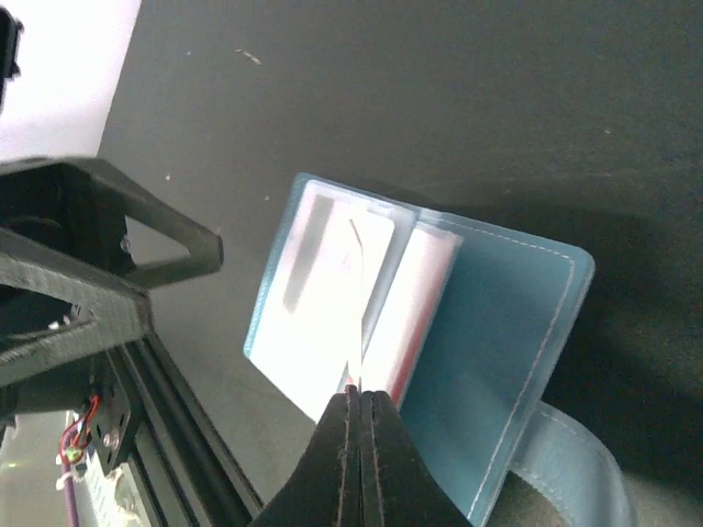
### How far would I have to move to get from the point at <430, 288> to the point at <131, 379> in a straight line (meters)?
0.297 m

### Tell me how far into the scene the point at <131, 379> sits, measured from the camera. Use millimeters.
343 mm

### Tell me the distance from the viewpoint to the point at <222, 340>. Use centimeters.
26.6 cm

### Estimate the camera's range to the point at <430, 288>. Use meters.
0.142 m

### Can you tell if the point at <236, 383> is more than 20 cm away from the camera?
Yep

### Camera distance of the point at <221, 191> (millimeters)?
295 mm

